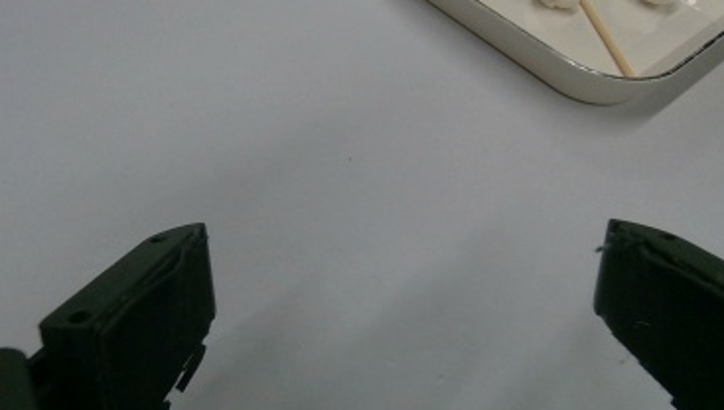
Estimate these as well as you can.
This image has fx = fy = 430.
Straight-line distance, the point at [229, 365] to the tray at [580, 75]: 158 millimetres.
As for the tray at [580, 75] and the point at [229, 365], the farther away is the tray at [580, 75].
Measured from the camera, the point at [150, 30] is 194 millimetres away.
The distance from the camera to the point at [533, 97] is 179 millimetres.
